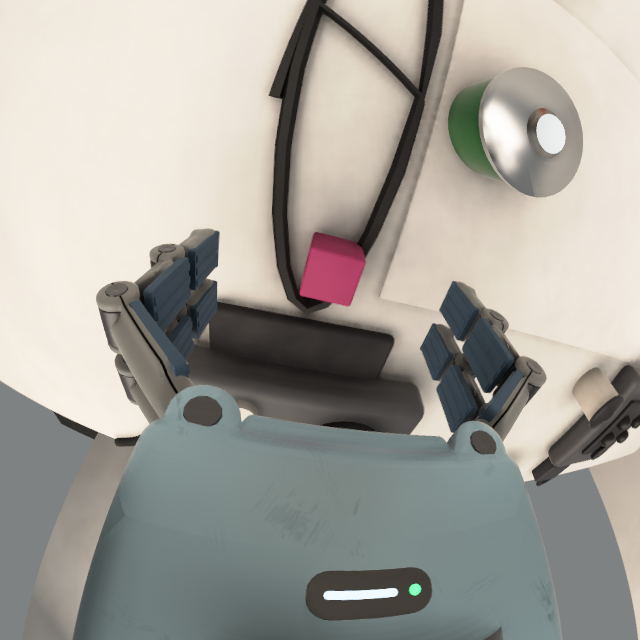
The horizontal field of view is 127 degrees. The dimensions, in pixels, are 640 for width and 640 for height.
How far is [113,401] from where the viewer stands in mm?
312

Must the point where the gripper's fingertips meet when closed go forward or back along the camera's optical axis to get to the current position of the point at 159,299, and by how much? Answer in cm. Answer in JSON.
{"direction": "back", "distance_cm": 6.5}

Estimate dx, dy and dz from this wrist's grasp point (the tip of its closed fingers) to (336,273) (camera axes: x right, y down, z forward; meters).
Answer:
(0.004, -0.014, 0.018)

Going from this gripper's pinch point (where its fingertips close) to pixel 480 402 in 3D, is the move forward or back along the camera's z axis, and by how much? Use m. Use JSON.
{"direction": "back", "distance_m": 0.037}

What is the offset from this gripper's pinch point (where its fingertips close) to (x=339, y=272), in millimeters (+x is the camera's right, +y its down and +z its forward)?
(5, -14, 18)

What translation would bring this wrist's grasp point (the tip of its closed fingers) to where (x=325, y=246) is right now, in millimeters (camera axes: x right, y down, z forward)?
(-3, -29, 16)

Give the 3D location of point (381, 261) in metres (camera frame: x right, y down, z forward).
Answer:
(0.043, -0.041, 0.196)

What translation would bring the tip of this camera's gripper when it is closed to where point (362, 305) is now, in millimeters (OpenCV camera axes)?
(26, 2, 69)

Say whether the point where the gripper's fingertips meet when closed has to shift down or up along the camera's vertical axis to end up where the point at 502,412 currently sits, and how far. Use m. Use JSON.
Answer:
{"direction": "down", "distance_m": 0.040}

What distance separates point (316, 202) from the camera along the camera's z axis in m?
0.174

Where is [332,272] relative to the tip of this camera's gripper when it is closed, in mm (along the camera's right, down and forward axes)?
(1, -14, 18)

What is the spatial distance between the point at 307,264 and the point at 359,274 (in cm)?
3.1

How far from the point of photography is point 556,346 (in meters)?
0.235

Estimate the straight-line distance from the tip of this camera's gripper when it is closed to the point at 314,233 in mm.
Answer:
55

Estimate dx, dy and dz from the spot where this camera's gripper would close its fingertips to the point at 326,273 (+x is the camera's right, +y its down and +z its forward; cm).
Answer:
(-0.2, -1.4, 1.9)

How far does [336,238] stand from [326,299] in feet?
0.135

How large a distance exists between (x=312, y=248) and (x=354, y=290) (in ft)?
0.119

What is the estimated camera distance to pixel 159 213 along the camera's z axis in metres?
0.177

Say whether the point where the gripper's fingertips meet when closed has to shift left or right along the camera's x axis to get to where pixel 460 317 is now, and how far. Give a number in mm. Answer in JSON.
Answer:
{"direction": "right", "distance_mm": 61}

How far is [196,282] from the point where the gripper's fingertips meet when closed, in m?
0.067
